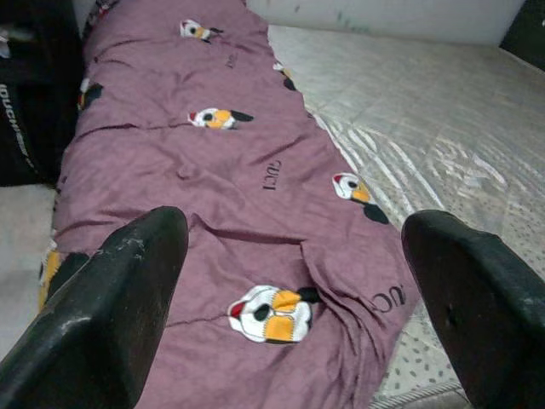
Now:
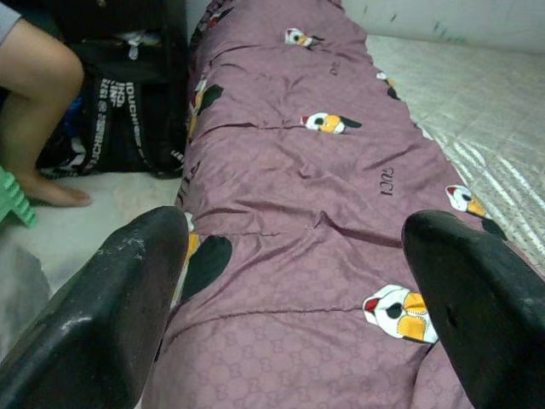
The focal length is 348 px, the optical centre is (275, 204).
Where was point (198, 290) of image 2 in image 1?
hidden
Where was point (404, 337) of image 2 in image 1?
[267, 340]
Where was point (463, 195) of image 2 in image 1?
[349, 182]
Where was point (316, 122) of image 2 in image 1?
[204, 118]
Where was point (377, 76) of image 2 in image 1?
[273, 67]
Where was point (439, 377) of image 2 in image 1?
[290, 380]
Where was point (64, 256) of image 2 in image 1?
out of view
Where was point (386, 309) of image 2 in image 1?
[253, 312]
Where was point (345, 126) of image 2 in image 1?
[235, 121]
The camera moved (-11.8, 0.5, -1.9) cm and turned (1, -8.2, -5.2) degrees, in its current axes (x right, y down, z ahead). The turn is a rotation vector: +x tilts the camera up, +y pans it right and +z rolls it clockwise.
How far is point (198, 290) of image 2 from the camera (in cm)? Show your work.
In image 1: hidden, so can't triangulate
Depth ≈ 46.7 cm
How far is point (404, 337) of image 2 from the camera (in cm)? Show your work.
In image 1: (267, 340)
Lens distortion: small
Corrected for the turn = (267, 340) rotated by (-1, 8.2, 5.2) degrees = (304, 349)
Shift in x = 304 − 404 = -100 px
Pixels from centre = 304 − 275 = 29 px
Depth = (focal length × move right − pixels from centre × move ahead) ÷ shift = (348 × (-11.8) − 29 × (-1.9)) ÷ (-100) = (-4106.4 − (-55.1)) ÷ (-100) = -4051.3 ÷ (-100) = 40.5 cm
